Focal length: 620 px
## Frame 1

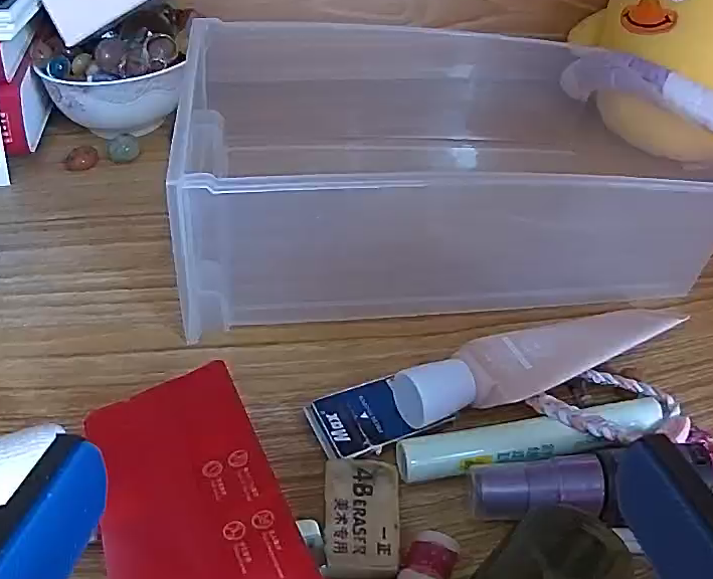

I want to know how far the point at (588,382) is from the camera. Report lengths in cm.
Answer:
24.2 centimeters
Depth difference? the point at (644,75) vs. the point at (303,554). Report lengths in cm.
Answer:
18.7 centimeters
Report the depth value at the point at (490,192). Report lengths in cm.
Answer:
21.7 centimeters
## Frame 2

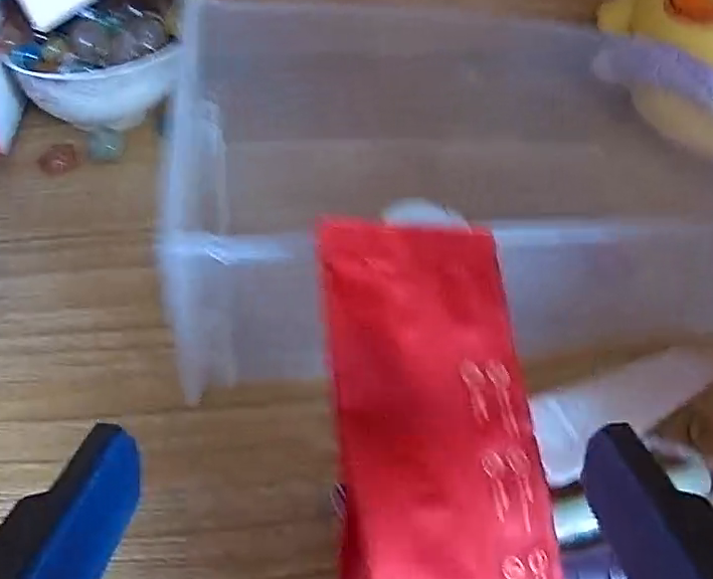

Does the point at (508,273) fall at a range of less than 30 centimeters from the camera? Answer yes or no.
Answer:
yes
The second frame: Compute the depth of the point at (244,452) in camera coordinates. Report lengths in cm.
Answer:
20.0 centimeters
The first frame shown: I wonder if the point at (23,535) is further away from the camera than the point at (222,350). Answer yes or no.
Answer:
no
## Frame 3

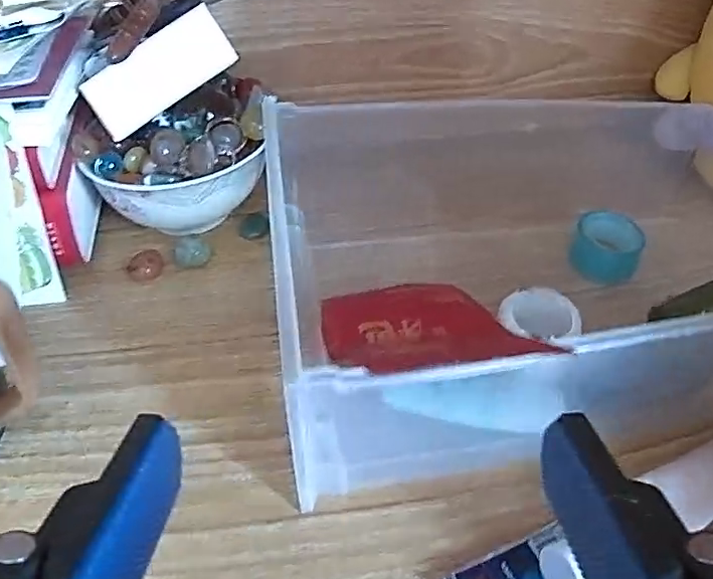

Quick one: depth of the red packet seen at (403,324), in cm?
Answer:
20.6 centimeters
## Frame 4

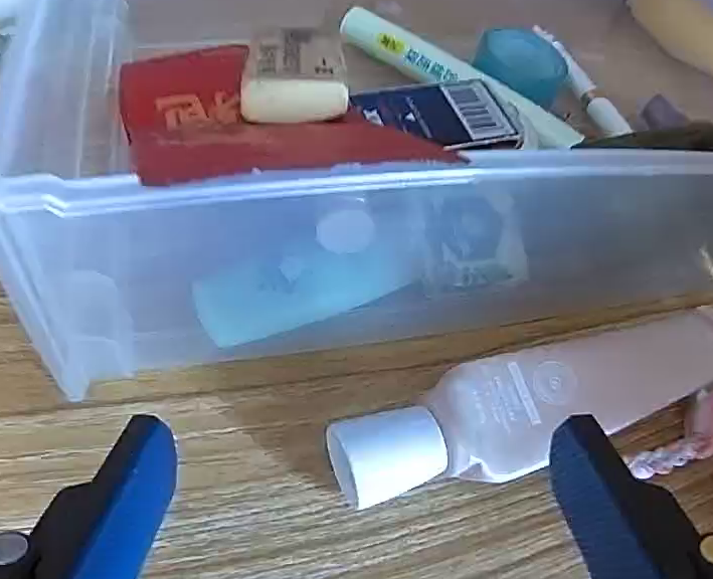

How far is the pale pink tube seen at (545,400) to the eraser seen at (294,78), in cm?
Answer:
10.0 centimeters
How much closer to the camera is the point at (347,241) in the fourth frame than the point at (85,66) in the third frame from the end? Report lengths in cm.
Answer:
13.3 centimeters
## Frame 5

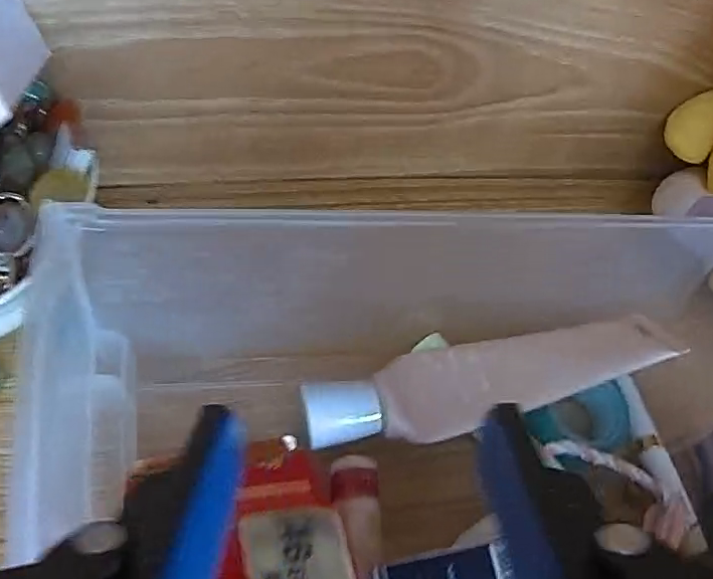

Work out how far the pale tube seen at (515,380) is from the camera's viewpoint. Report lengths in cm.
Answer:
20.8 centimeters
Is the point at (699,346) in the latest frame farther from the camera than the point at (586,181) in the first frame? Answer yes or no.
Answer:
yes
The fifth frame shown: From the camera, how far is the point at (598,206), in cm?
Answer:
31.8 centimeters
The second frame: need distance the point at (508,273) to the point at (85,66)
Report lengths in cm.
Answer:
20.7 centimeters
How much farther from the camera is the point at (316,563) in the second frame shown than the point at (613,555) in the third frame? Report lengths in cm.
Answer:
10.1 centimeters
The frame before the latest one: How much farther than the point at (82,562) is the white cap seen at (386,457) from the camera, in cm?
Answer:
6.3 centimeters
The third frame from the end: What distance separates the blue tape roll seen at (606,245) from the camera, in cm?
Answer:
30.5 centimeters
